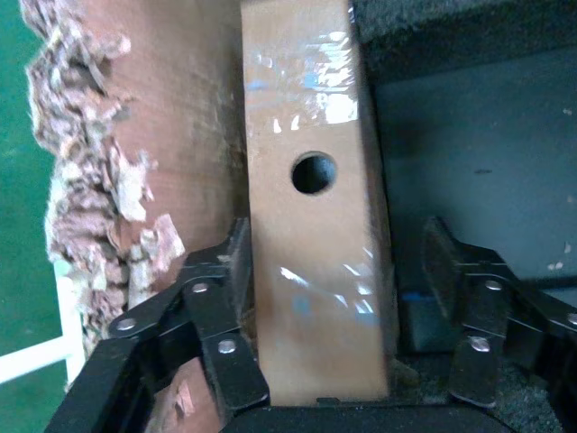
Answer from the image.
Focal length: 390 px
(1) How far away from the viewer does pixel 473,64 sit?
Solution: 0.078 m
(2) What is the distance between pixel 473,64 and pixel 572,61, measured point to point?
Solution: 0.019 m
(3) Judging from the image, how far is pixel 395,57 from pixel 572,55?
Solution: 0.037 m
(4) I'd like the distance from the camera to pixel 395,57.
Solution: 0.071 m
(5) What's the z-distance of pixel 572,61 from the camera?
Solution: 0.074 m
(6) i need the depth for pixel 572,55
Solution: 0.074 m
